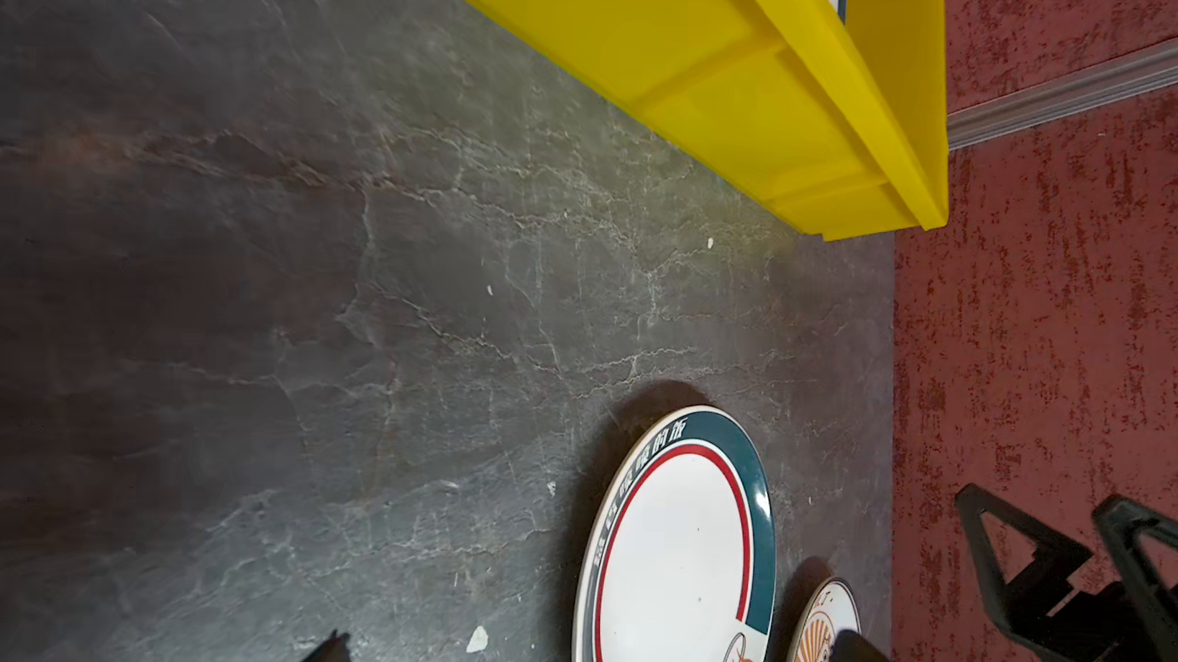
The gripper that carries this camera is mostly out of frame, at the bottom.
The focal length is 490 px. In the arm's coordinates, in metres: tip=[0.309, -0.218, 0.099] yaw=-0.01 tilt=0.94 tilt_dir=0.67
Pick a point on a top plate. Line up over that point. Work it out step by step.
Top plate: at (675, 592)
Spot straight below the gripper: (390, 566)
Offset right in the picture: about 0.155 m
Offset up in the picture: about -0.045 m
Picture right, in the arm's axes = (cos(yaw), sin(yaw)) = (cos(-0.01), sin(-0.01)) = (1.000, -0.010)
Picture up, in the arm's axes = (-sin(yaw), cos(yaw)) = (0.010, 1.000)
Move = offset right * picture right + offset up * picture up = 0.155 * (1.000, -0.010) + (-0.045) * (0.010, 1.000) = (0.155, -0.047) m
New position = tip + move = (0.309, -0.218) + (0.155, -0.047) = (0.464, -0.265) m
Distance to move = sqrt(0.155^2 + (-0.047)^2) = 0.162 m
Lined up before the move (within 0.02 m)? 0.162 >= 0.02, so no
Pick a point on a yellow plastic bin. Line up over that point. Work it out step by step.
Yellow plastic bin: at (805, 101)
Spot straight below the gripper: (390, 566)
Offset right in the picture: about 0.148 m
Offset up in the picture: about 0.176 m
Picture right, in the arm's axes = (cos(yaw), sin(yaw)) = (cos(-0.01), sin(-0.01)) = (1.000, -0.010)
Picture up, in the arm's axes = (-sin(yaw), cos(yaw)) = (0.010, 1.000)
Move = offset right * picture right + offset up * picture up = 0.148 * (1.000, -0.010) + 0.176 * (0.010, 1.000) = (0.150, 0.175) m
New position = tip + move = (0.309, -0.218) + (0.150, 0.175) = (0.459, -0.043) m
Distance to move = sqrt(0.150^2 + 0.175^2) = 0.230 m
Lined up before the move (within 0.02 m)? 0.230 >= 0.02, so no
